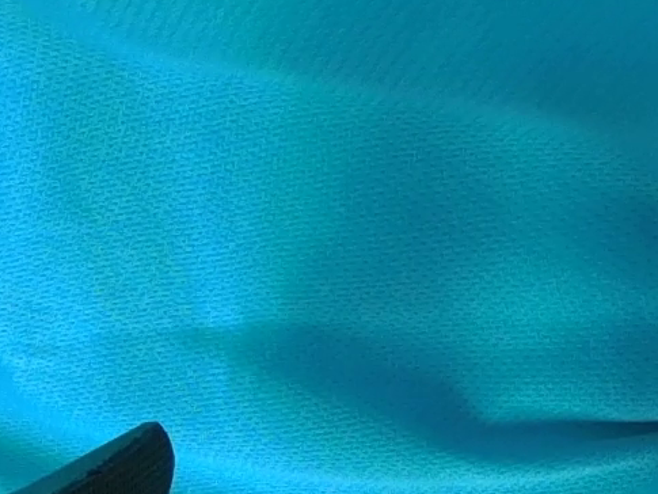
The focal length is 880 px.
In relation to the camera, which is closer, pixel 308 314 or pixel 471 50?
pixel 471 50

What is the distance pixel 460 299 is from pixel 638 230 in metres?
0.031

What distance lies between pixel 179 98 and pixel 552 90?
0.194ft

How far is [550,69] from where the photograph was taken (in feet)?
0.411

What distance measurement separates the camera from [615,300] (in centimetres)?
13.4

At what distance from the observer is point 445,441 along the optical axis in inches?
5.95

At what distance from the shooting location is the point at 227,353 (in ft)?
0.524

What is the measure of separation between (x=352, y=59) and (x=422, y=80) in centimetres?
1.1

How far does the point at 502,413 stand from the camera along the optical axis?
0.481 feet

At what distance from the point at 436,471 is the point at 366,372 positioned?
2.2cm

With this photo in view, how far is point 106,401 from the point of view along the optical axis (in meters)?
0.173

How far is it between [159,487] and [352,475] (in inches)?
1.39

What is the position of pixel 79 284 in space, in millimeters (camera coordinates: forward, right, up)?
(167, -45, -7)

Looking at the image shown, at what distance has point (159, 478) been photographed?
0.469 ft

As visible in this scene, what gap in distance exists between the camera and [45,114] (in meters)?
0.156

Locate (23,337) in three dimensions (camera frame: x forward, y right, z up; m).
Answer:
(0.175, -0.058, -0.018)

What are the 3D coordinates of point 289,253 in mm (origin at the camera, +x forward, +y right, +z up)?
(150, -6, -1)

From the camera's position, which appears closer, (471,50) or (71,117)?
(471,50)

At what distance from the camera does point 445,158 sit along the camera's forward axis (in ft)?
0.444

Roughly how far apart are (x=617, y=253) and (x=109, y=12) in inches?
3.42
